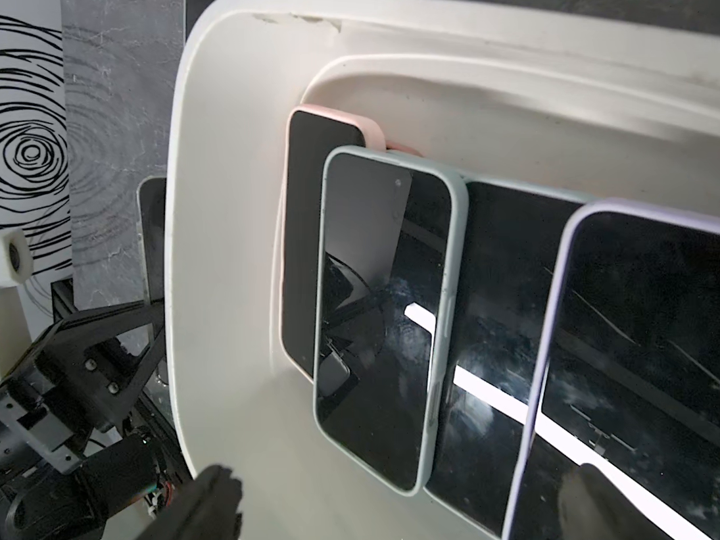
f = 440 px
measured depth of the phone at column 394, row 201:
18.6 cm
the phone at column 394, row 201 span:
14.8 cm
